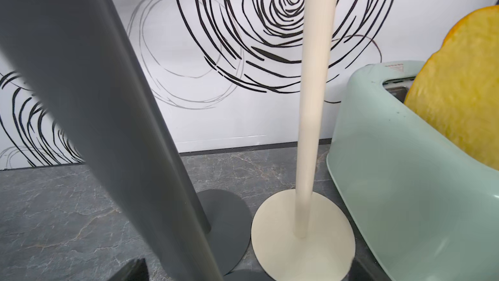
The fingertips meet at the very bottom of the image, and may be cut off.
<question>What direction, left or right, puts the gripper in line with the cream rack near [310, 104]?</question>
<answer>Right.</answer>
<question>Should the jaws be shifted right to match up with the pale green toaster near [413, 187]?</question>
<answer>Yes.</answer>
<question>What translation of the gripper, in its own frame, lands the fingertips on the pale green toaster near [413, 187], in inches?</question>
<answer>Right 5.7 inches / down 1.1 inches / forward 3.7 inches.</answer>
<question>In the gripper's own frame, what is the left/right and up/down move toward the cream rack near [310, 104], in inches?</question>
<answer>Right 1.9 inches / up 1.5 inches.</answer>
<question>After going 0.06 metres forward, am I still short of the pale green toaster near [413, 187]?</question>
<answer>Yes.</answer>
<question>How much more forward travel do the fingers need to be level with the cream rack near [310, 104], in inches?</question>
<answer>4.1 inches.</answer>
